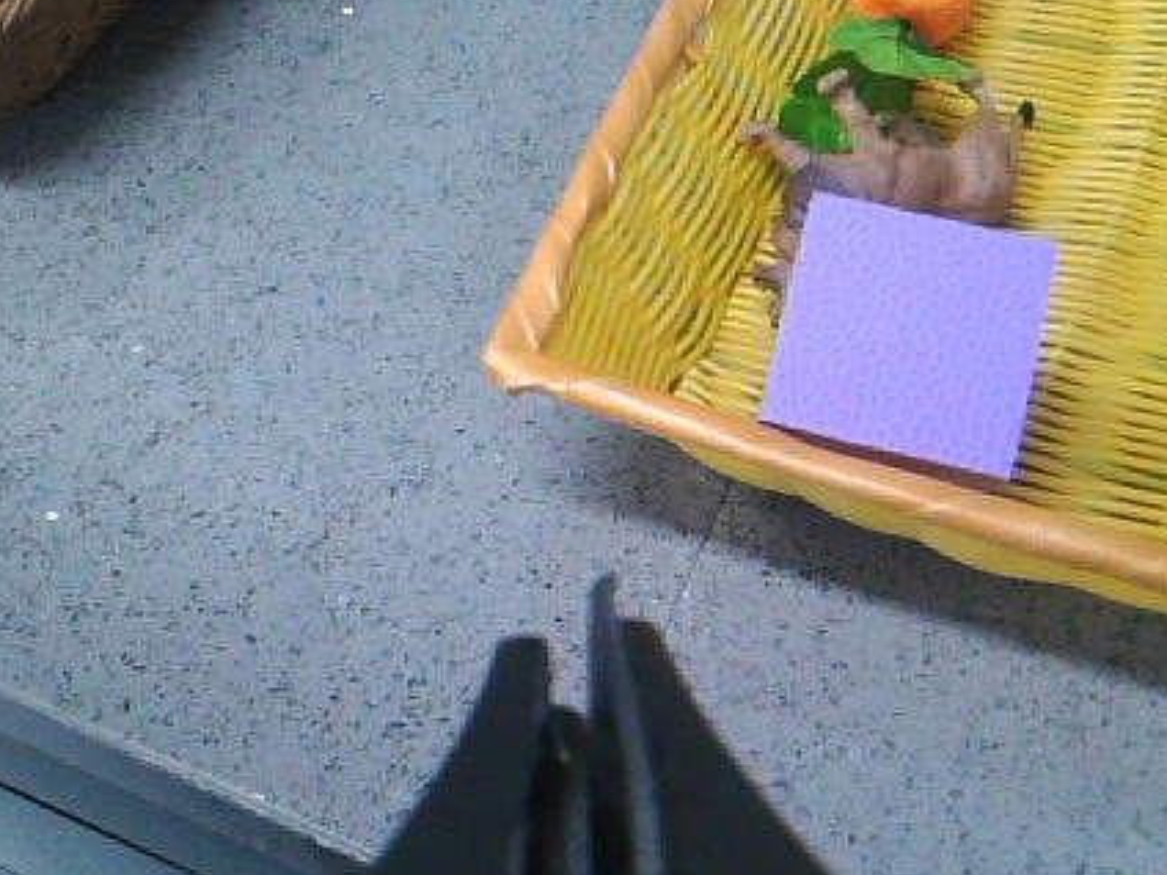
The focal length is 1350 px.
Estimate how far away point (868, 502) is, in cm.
30.7
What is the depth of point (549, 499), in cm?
38.7
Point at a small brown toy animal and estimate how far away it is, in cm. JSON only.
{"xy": [964, 177], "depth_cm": 41.5}
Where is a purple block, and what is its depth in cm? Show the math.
Pixel: (915, 315)
Edge pixels: (787, 305), (1037, 361)
Size in pixels = √((1037 - 787)² + (361 - 305)²) = 256 px
Real size ≈ 5.9 cm
Distance = focal length × real size / size in pixels = 1350 × 5.9 / 256 = 31.1 cm
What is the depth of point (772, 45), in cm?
45.7
